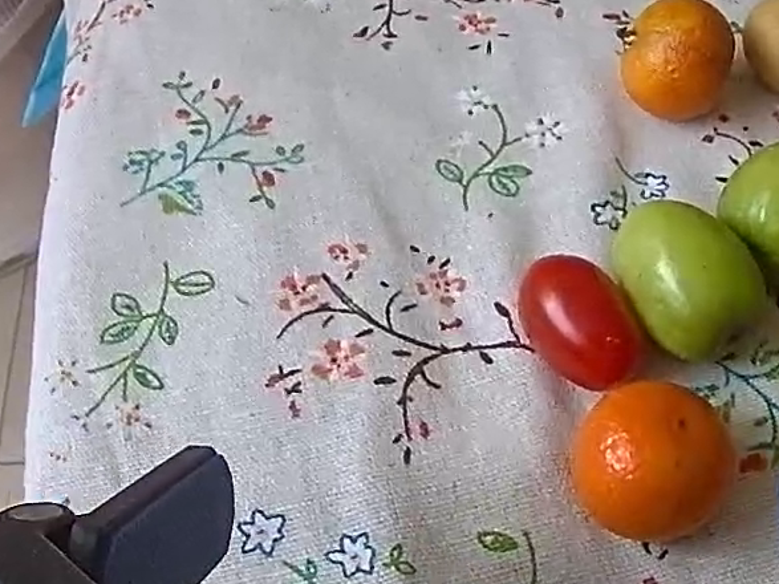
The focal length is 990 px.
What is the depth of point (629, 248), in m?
0.20
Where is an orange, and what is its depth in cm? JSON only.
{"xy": [654, 458], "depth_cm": 16.6}
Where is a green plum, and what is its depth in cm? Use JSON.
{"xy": [688, 279], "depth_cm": 19.3}
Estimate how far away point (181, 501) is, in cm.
11.8
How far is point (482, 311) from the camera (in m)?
0.21
